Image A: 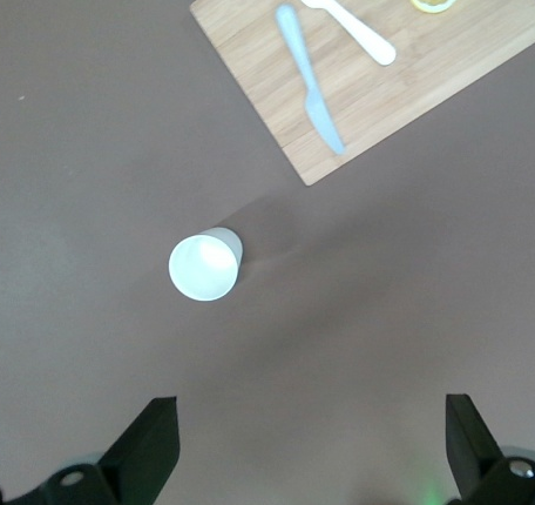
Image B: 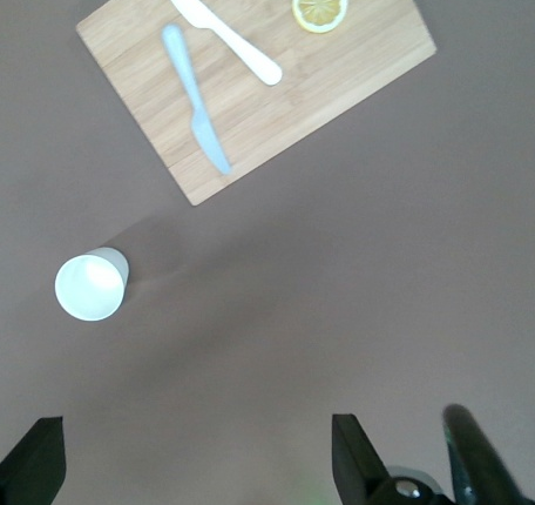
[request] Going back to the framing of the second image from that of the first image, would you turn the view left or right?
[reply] Right
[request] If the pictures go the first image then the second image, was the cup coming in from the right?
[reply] Yes
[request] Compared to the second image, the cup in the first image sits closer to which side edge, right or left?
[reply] Right
